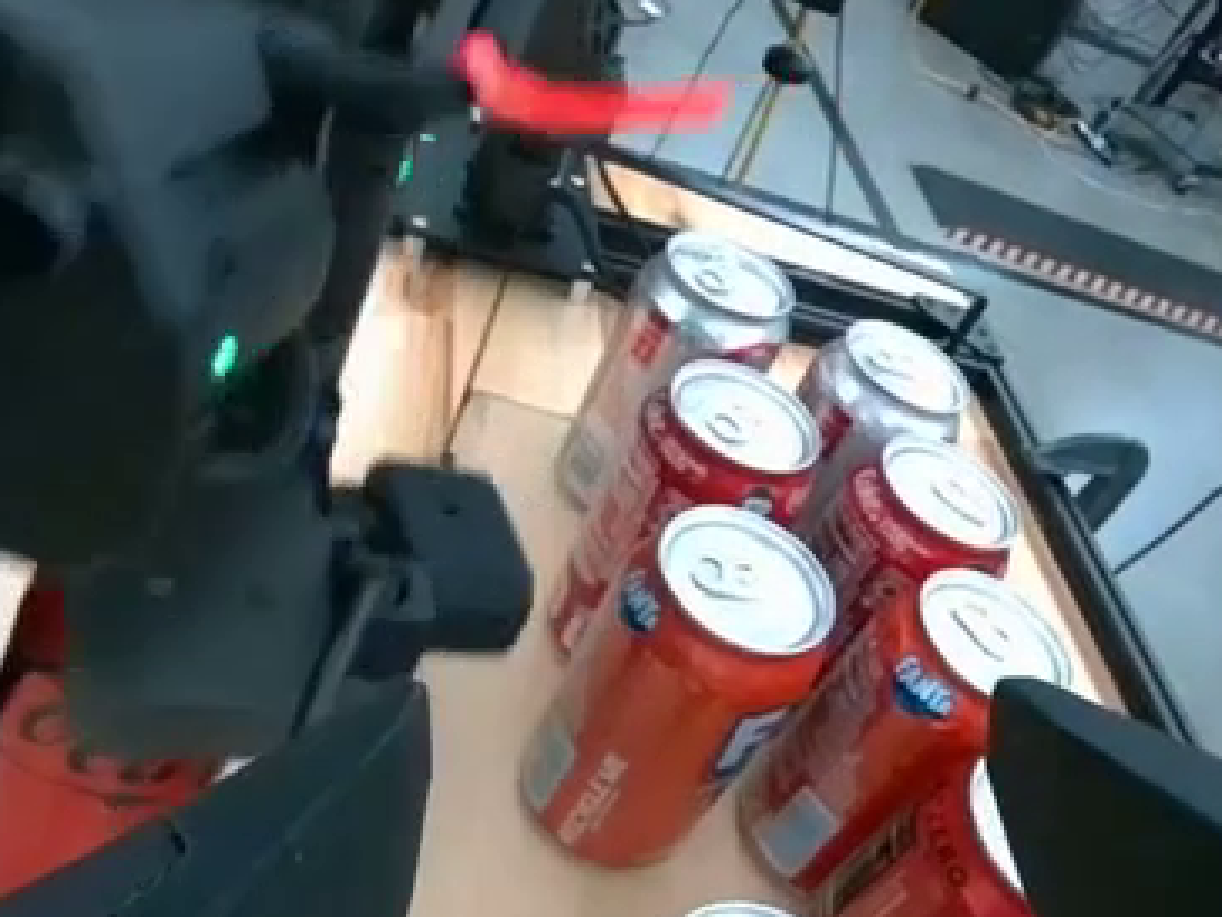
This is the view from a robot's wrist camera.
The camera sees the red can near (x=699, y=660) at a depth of 29.3 centimeters.
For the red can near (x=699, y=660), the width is 5.8 centimeters.
